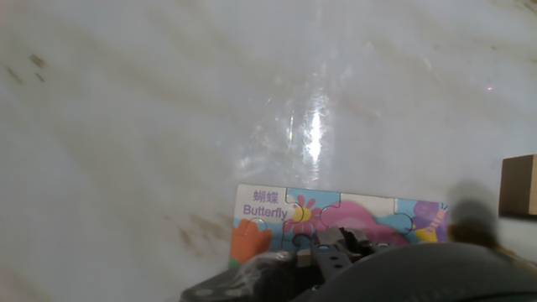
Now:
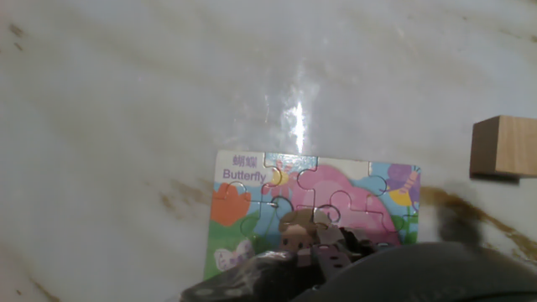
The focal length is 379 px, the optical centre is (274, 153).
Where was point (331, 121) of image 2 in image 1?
[355, 155]
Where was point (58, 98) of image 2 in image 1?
[76, 130]
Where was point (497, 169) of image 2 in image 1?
[530, 210]
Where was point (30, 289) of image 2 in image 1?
out of view
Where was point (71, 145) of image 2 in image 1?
[90, 178]
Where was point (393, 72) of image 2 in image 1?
[419, 105]
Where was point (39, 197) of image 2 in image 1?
[56, 231]
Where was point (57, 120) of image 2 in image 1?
[75, 153]
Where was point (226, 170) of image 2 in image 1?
[246, 206]
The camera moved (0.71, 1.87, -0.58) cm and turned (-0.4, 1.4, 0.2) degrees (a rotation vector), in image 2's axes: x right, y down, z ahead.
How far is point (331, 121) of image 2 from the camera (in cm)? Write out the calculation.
Same point in image 1: (355, 155)
Lens distortion: small
With the camera's turn undone = (355, 155) rotated by (0.4, -1.4, -0.2) degrees = (345, 152)
Parallax in y = 152 - 121 = 31 px
Pixels from centre = 152 - 153 = -1 px
Depth = (focal length * move down - pixels from centre * move ahead) / parallax = (379 * 1.87 - (-1) * (-0.58)) / 31 = (708.73 - 0.58) / 31 = 708.15 / 31 = 22.8 cm
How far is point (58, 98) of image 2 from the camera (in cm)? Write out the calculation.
Same point in image 1: (76, 130)
Lens distortion: small
With the camera's turn undone = (76, 130) rotated by (0.4, -1.4, -0.2) degrees = (64, 128)
Parallax in y = 128 - 98 = 30 px
Pixels from centre = 128 - 153 = -25 px
Depth = (focal length * move down - pixels from centre * move ahead) / parallax = (379 * 1.87 - (-25) * (-0.58)) / 30 = (708.73 - 14.5) / 30 = 694.23 / 30 = 23.1 cm
